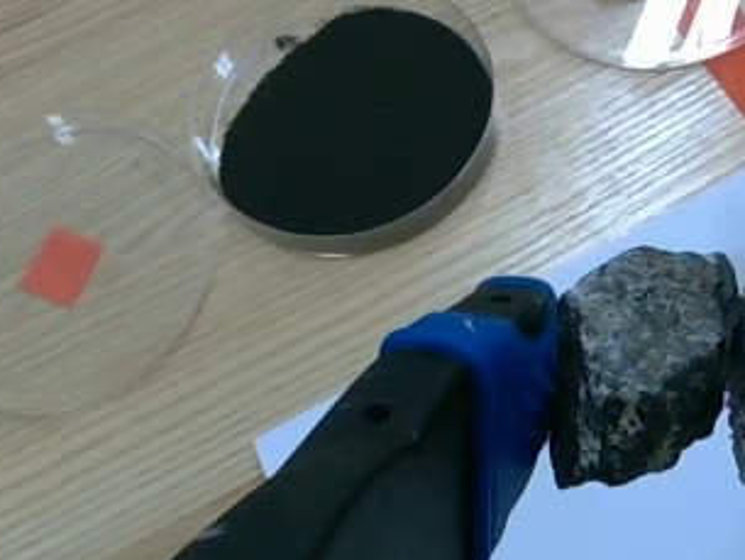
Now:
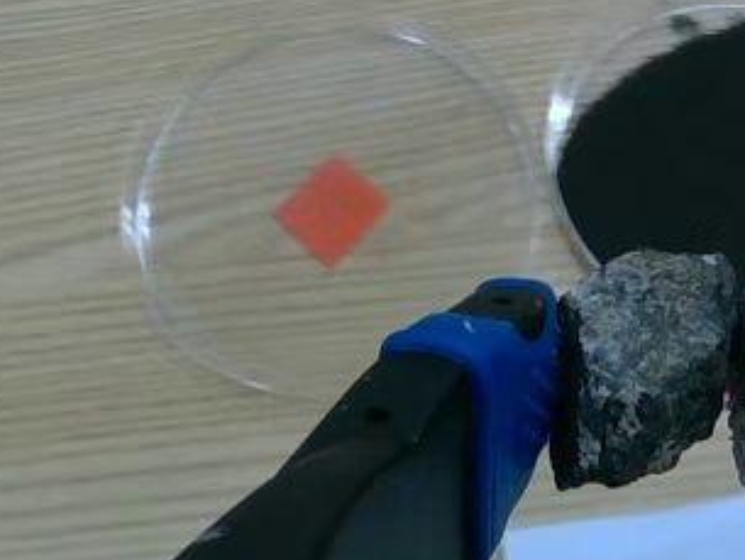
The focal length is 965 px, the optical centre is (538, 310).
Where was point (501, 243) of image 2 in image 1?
[194, 242]
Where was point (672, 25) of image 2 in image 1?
[278, 45]
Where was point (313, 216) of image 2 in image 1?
[49, 276]
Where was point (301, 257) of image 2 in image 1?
[48, 309]
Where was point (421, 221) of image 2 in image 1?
[130, 248]
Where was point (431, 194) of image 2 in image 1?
[132, 227]
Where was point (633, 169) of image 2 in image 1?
[273, 152]
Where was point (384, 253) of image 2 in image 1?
[109, 281]
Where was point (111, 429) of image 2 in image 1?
out of view
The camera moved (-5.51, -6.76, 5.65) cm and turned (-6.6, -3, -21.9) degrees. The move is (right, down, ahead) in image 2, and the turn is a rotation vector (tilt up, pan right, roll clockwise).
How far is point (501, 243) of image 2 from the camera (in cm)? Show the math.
Match in image 1: (194, 242)
Lens distortion: small
With the camera's turn undone = (194, 242) rotated by (6.6, 3, 21.9) degrees = (313, 18)
Shift in y = 18 - 243 = -225 px
Pixels from centre = 18 - 310 = -292 px
Depth = (focal length * move down - pixels from centre * move ahead) / shift = (965 * (-6.76) - (-292) * 5.65) / (-225) = (-6523.4 - (-1649.8)) / (-225) = -4873.6 / (-225) = 21.7 cm
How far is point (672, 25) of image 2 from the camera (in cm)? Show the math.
Match in image 1: (278, 45)
Lens distortion: small
With the camera's turn undone = (278, 45) rotated by (6.6, 3, 21.9) degrees = (462, -146)
Shift in x = 462 - 672 = -210 px
Pixels from centre = 462 - 538 = -76 px
Depth = (focal length * move right - pixels from centre * move ahead) / shift = (965 * (-5.51) - (-76) * 5.65) / (-210) = (-5317.15 - (-429.4)) / (-210) = -4887.75 / (-210) = 23.3 cm
